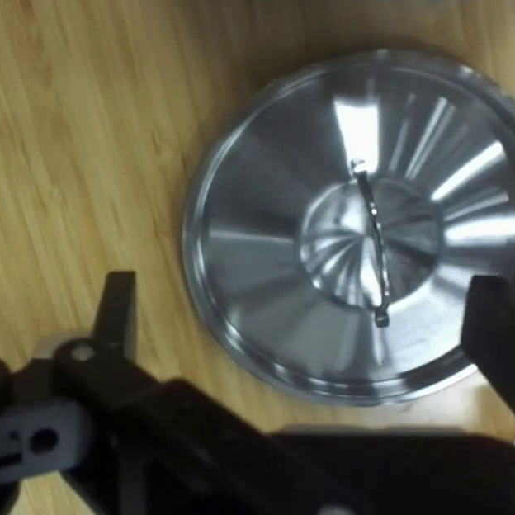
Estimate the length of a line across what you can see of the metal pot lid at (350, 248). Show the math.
Real span ≈ 12.2 cm
Edges: (243, 365), (497, 88)
Span in the image = √((497 - 243)² + (365 - 88)²) = 376 px
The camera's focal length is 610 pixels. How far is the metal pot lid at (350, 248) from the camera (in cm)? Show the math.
Distance = focal length × real span / span in the image = 610 × 12.2 / 376 = 19.8 cm
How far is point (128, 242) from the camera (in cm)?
21.0
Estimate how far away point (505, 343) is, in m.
0.14
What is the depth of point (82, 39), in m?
0.19
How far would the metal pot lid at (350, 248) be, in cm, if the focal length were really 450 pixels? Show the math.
Distance = focal length × real span / span in the image = 450 × 12.2 / 376 = 14.6 cm
